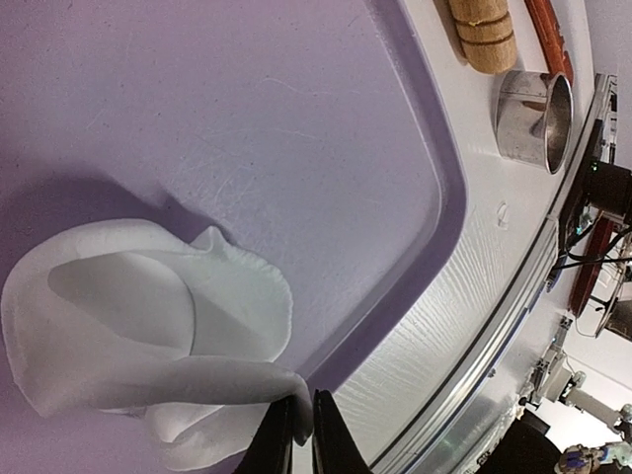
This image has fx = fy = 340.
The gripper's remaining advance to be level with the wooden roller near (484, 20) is 9 cm.
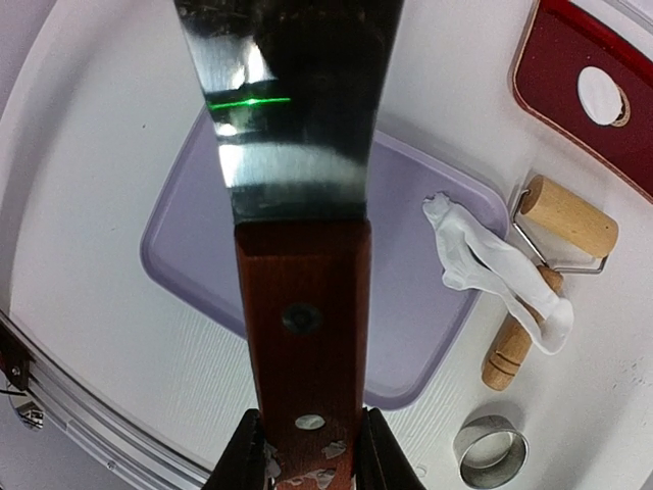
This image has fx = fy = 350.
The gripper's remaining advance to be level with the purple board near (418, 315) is 18 cm.
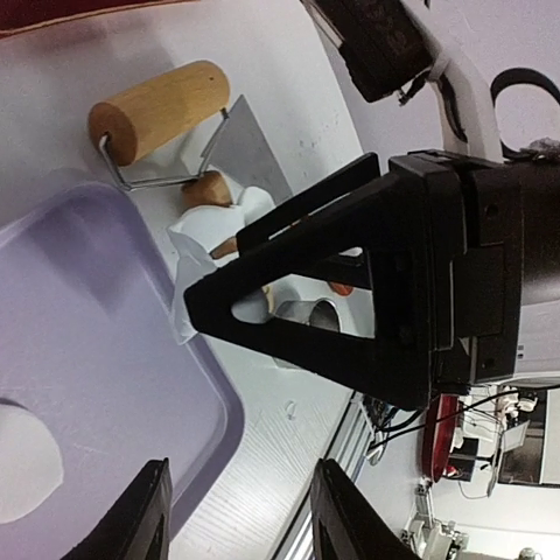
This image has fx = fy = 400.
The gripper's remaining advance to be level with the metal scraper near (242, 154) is 27 cm.
